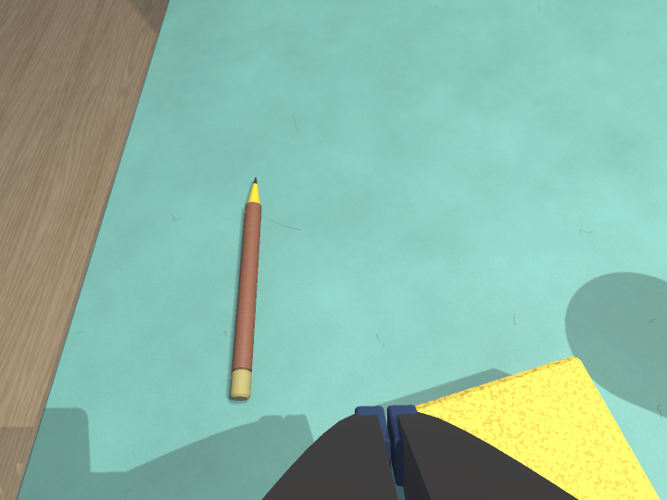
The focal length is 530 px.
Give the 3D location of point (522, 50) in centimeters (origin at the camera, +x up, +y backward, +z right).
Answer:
(12.2, -32.2, 11.6)

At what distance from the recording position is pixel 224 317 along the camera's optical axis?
0.246 m

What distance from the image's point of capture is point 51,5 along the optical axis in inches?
83.10

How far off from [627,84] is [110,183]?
1.524m

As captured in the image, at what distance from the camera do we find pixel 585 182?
26.6 cm

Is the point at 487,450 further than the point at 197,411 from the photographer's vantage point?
No

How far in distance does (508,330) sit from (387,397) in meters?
0.061

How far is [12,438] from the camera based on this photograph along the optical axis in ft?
3.909

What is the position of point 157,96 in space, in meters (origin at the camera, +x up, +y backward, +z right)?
(0.097, -0.333, -0.112)

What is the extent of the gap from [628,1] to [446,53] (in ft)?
0.408

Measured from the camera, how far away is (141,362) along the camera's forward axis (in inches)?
9.39

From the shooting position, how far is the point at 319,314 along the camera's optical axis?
0.795 feet

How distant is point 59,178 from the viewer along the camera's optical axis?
1.603 metres

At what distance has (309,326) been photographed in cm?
24.0

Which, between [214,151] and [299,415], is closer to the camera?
[299,415]

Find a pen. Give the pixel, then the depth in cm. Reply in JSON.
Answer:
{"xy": [246, 299], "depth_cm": 24.1}

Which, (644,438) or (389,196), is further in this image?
(389,196)

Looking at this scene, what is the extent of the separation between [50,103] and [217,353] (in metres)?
1.885
